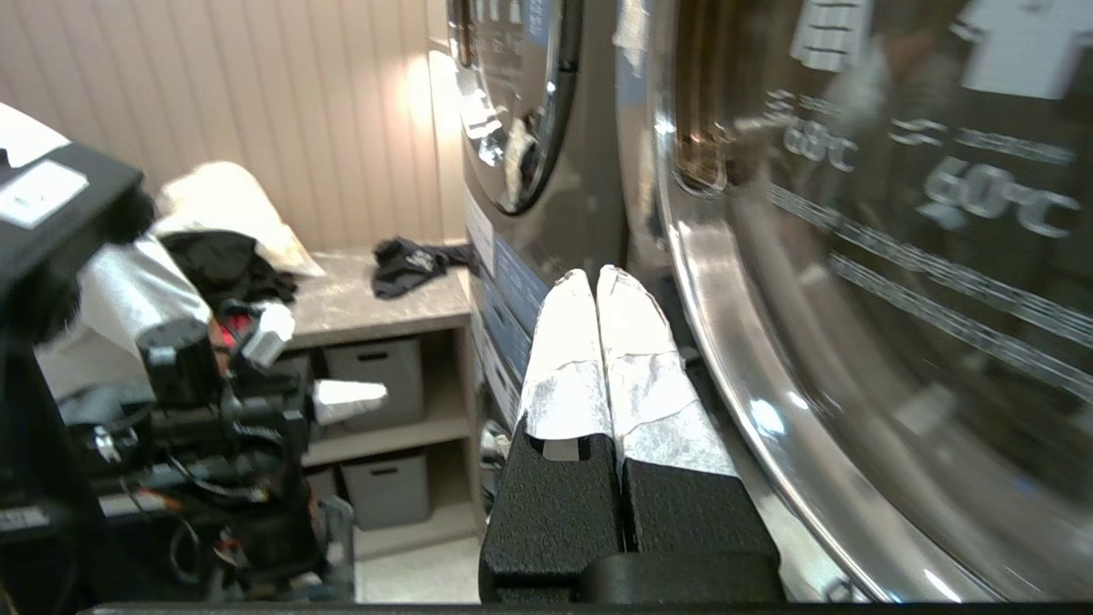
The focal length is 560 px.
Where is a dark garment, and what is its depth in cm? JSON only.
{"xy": [229, 274], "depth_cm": 121.1}
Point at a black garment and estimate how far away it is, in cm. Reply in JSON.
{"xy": [412, 263], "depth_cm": 146.1}
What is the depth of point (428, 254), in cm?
147.1
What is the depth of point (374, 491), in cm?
168.7
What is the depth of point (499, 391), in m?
1.019
